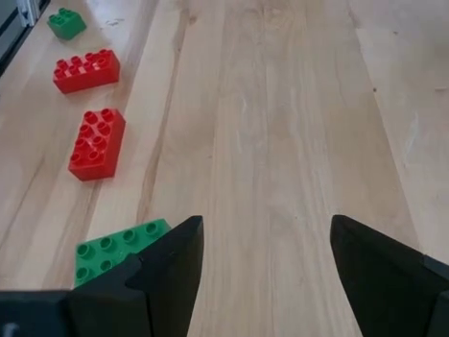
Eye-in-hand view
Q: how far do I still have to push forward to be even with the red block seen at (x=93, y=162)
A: 14.1 centimeters or so.
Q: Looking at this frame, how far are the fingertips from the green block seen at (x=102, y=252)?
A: Distance is 14.0 centimeters.
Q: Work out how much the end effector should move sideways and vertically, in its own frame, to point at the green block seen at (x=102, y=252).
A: Move the gripper 9.8 centimeters to the left and 6.4 centimeters down.
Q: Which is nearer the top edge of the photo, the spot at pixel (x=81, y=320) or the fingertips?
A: The fingertips are closer to the top edge than the spot at pixel (x=81, y=320).
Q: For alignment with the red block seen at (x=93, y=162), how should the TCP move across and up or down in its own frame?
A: To center the red block seen at (x=93, y=162) on the tool axis, the gripper moves 12.5 centimeters to the left and 2.3 centimeters down.
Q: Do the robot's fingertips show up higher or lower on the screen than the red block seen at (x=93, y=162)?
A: In the photo, the robot's fingertips appear lower than the red block seen at (x=93, y=162).
